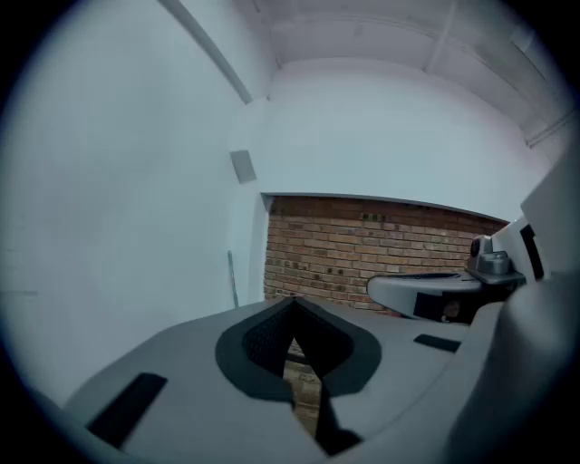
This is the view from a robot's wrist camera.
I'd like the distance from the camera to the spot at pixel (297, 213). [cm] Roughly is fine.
101 cm.
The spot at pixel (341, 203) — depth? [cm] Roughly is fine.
93 cm.
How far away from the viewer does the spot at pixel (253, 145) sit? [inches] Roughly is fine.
30 in.
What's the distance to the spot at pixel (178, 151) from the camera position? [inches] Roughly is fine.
18 in.
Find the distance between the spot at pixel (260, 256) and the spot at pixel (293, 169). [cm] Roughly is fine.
67 cm.
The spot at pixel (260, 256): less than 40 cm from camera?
No.
